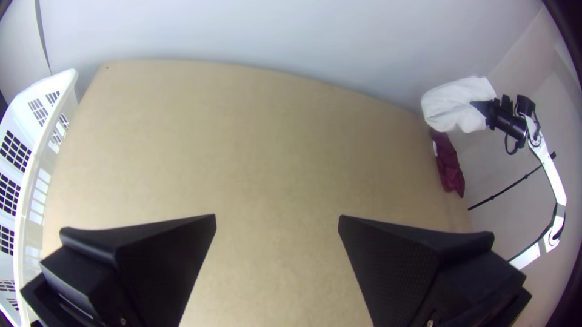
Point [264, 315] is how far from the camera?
0.236 m.
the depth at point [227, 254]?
0.264 m.
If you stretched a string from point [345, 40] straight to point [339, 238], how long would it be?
0.543 m.
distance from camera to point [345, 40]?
0.518 m.
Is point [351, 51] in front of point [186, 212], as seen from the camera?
No.
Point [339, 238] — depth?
0.331 m.
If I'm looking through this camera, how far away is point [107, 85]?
0.313 m.
